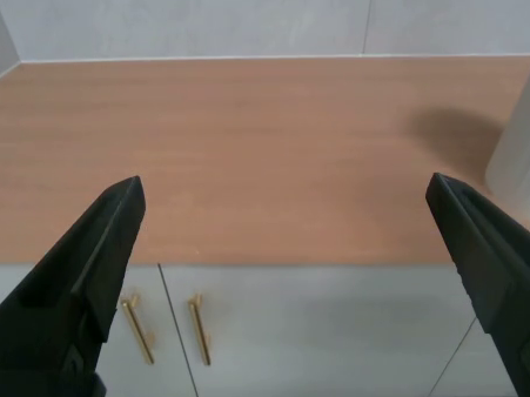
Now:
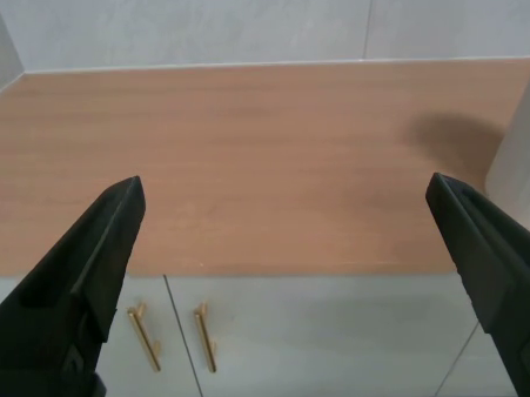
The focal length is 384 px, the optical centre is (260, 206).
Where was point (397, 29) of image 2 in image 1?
[397, 25]
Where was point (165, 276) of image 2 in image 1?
[159, 265]
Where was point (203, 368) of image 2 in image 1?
[198, 361]
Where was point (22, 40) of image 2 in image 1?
[19, 30]
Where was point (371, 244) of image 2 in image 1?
[370, 235]
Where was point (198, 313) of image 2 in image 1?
[192, 303]
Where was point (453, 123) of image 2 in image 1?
[452, 118]
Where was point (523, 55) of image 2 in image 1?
[523, 53]
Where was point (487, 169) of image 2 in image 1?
[486, 163]
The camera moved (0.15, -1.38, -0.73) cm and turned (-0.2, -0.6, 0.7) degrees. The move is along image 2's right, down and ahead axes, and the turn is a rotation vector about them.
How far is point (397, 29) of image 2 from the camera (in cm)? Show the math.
Match in image 1: (397, 25)
Lens distortion: small
Without the rotation = (397, 25) rotated by (0.2, 0.6, -0.7) degrees = (400, 21)
Shift in y = 21 - 29 = -8 px, too small to triangulate
Depth by eye ~ 81.7 cm
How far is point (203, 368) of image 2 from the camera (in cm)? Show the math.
Match in image 1: (198, 361)
Lens distortion: small
Without the rotation = (198, 361) rotated by (0.2, 0.6, -0.7) degrees = (204, 360)
Shift in y = 360 - 368 = -8 px, too small to triangulate
Depth by eye ~ 61.5 cm
